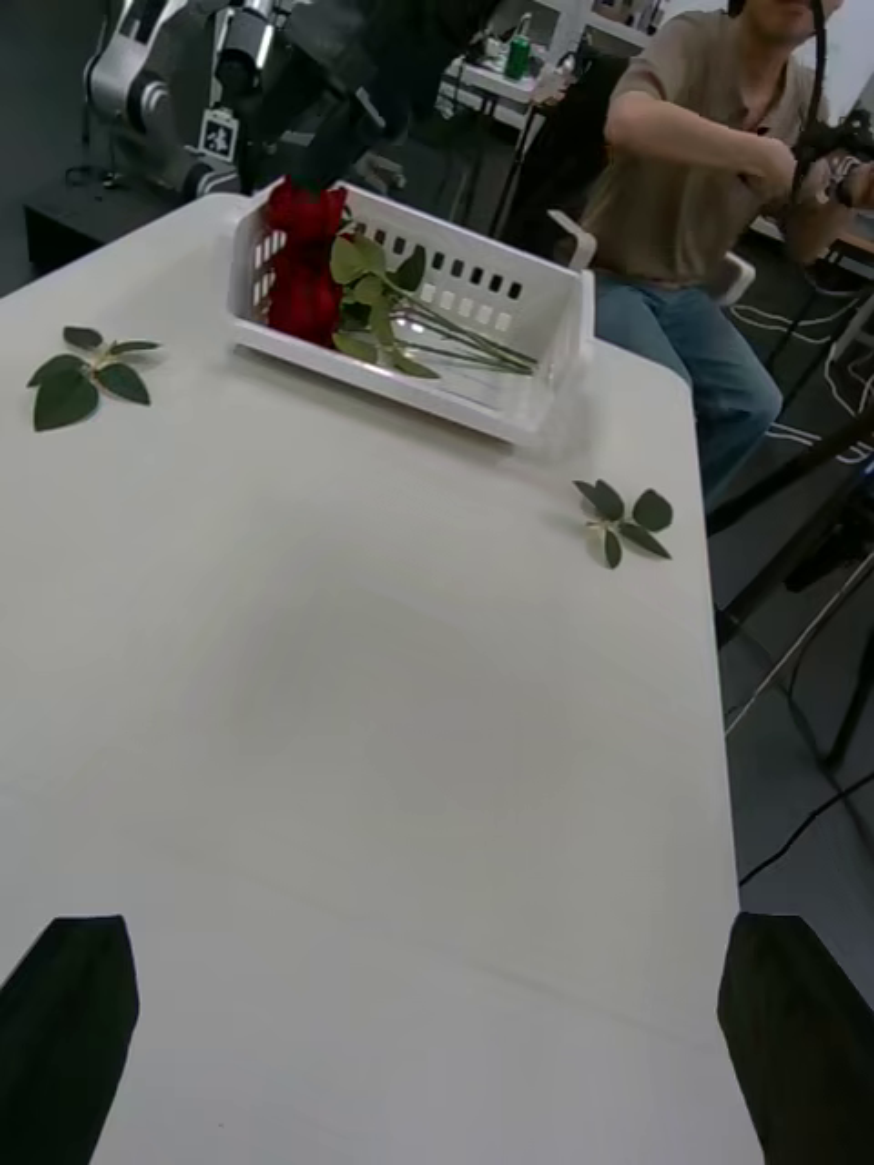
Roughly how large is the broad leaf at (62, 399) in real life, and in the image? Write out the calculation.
True span ≈ 5.2 cm
Edges: (34, 409), (95, 389)
Apparent span = √((95 − 34)² + (409 − 389)²) = 64 px
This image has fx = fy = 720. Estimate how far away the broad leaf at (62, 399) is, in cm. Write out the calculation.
Distance from the camera = focal length × true span / apparent span = 720 × 5.2 / 64 = 58.5 cm
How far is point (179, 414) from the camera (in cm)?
62.8
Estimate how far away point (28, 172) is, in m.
2.585
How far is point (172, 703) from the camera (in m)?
0.432
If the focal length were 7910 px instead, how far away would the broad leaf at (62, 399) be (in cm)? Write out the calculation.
Distance from the camera = focal length × true span / apparent span = 7910 × 5.2 / 64 = 642.7 cm
